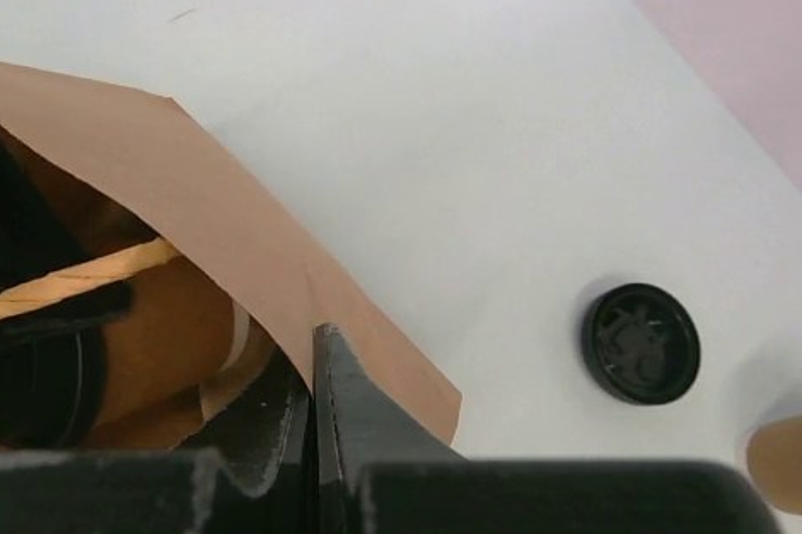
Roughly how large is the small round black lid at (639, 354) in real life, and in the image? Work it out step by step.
True size ≈ 9.1 cm
Edge pixels: (639, 284), (639, 405)
Apparent size = 405 - 284 = 121 px
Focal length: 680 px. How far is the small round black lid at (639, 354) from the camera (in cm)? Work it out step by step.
Depth = focal length * true size / apparent size = 680 * 9.1 / 121 = 51.1 cm
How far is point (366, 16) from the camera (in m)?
0.577
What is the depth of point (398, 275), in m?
0.504
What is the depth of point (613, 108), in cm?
59.2
